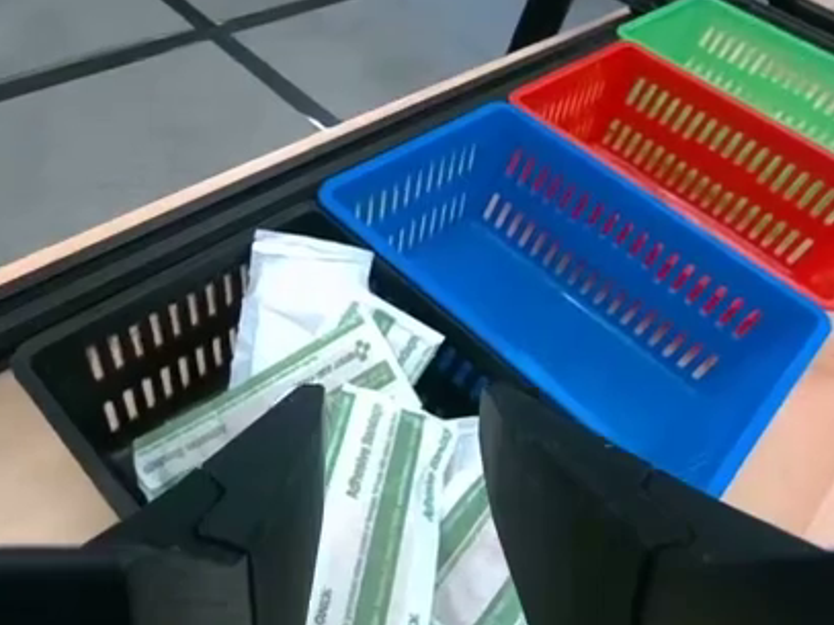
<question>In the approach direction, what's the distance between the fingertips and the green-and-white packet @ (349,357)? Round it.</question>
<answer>Roughly 9 centimetres.</answer>
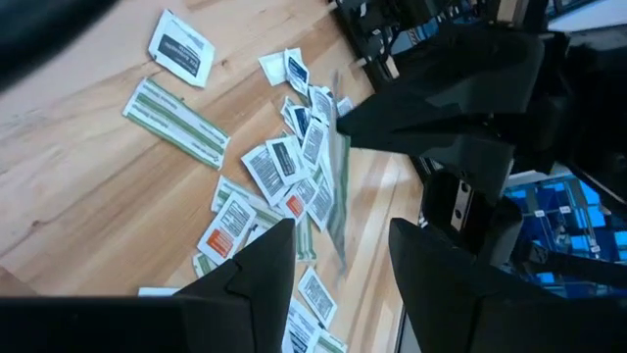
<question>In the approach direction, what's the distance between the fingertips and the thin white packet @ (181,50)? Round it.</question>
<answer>Roughly 20 centimetres.</answer>
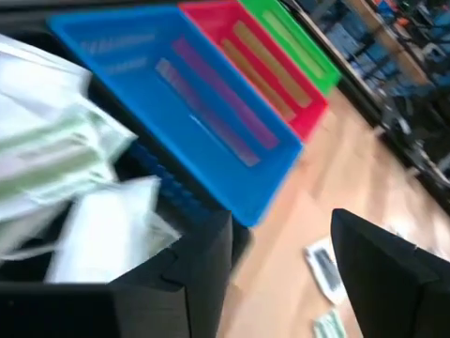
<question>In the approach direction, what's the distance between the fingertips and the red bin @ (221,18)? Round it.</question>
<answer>Roughly 26 centimetres.</answer>
